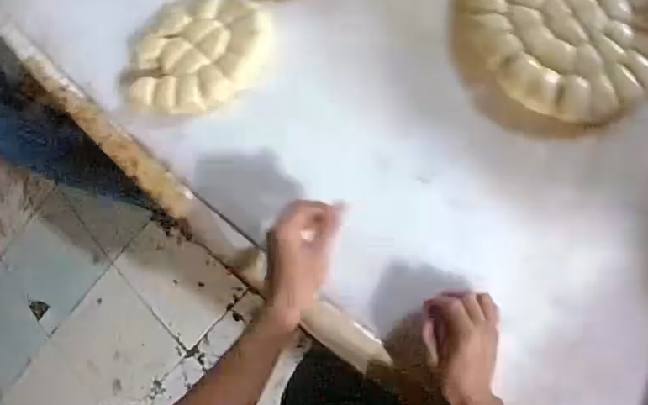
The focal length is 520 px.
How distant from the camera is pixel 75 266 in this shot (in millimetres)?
1682

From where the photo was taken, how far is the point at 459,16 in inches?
23.00

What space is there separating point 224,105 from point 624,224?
500 mm

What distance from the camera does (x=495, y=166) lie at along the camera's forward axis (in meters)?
0.555

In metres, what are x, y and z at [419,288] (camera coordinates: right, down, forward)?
(0.102, 0.093, 0.544)

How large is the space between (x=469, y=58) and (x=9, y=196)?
1.883 m

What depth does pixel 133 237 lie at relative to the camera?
1.634 metres

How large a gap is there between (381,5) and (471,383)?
45.1 cm

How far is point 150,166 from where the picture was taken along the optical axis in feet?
2.113

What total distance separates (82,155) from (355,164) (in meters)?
1.441

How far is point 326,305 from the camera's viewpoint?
55.2 cm

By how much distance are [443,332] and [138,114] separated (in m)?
0.475

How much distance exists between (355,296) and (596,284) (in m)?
0.278

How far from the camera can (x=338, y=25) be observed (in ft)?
2.010

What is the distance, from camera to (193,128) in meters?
0.647

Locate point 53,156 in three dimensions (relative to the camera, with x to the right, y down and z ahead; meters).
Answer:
(-1.003, -0.140, 1.725)

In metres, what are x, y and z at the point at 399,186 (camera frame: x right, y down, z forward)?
(0.086, -0.018, 0.588)

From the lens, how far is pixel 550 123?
1.751 feet
